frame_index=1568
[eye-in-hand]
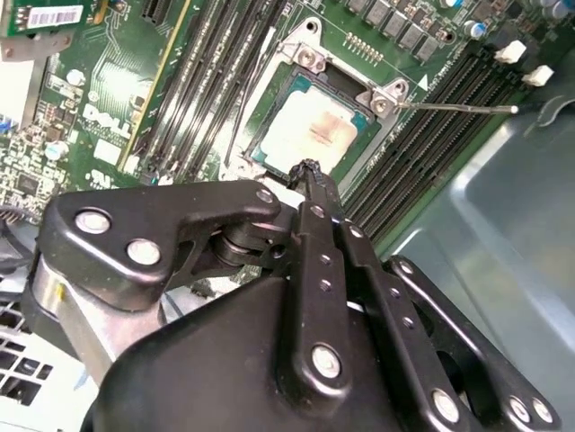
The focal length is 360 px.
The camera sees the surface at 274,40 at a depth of 17.7 cm.
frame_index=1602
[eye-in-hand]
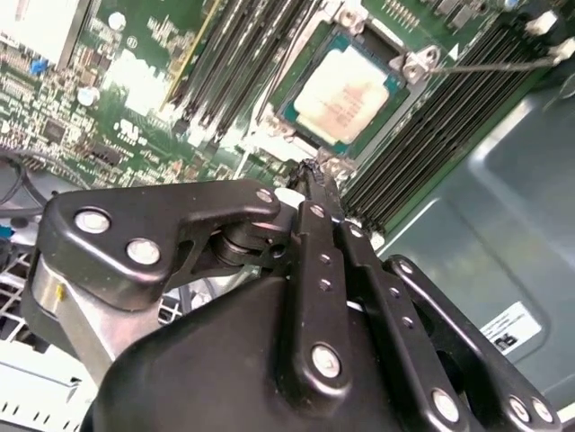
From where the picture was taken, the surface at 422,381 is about 7.0 cm away.
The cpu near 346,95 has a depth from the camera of 20.0 cm.
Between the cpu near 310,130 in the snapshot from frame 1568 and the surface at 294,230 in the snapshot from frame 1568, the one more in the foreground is the surface at 294,230 in the snapshot from frame 1568.
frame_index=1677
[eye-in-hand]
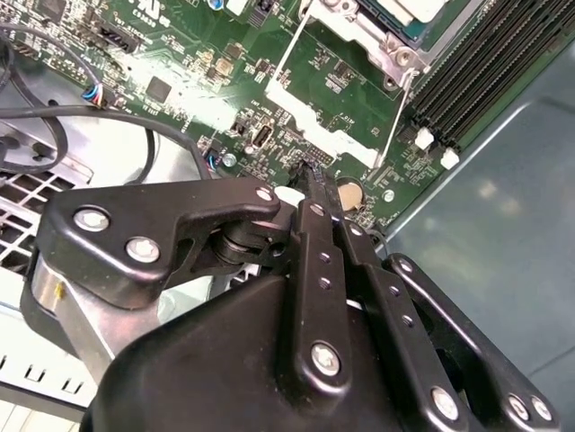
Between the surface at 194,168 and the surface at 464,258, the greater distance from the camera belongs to the surface at 194,168.
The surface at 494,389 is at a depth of 8.7 cm.
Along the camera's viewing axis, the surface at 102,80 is 18.7 cm out.
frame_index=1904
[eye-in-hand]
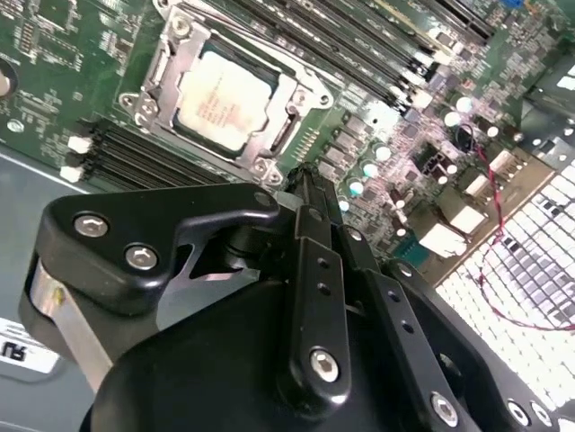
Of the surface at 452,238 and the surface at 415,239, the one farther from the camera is the surface at 415,239.
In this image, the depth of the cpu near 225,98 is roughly 19.0 cm.
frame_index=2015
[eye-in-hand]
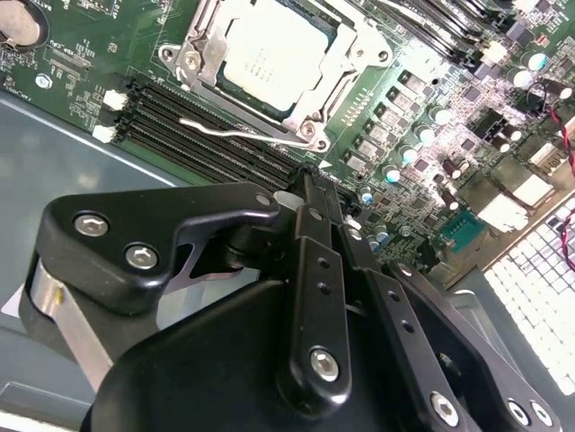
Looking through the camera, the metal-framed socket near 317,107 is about 19.0 cm away.
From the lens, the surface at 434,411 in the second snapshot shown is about 6.3 cm away.
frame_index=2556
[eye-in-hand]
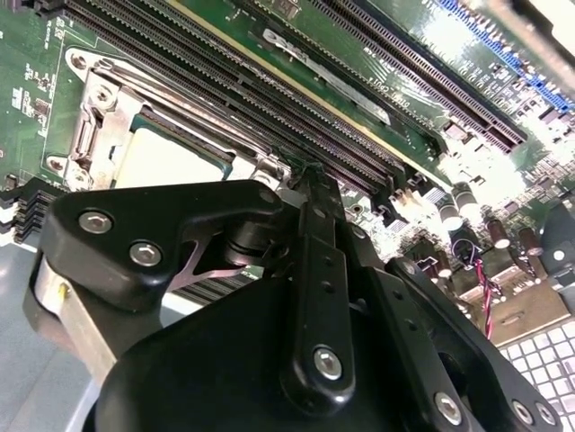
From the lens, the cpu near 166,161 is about 14.8 cm away.
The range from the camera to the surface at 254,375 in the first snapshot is 6.3 cm.
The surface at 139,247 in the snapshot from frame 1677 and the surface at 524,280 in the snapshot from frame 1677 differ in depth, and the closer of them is the surface at 139,247 in the snapshot from frame 1677.
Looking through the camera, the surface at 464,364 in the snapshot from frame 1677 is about 10.0 cm away.
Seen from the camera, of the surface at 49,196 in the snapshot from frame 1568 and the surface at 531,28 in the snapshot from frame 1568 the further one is the surface at 49,196 in the snapshot from frame 1568.
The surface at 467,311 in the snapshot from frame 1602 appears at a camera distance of 17.7 cm.
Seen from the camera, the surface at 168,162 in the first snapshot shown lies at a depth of 20.4 cm.
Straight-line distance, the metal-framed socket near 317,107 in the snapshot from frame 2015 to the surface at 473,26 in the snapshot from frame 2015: 8.4 cm.
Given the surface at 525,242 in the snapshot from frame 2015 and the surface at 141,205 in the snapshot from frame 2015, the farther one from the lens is the surface at 525,242 in the snapshot from frame 2015.
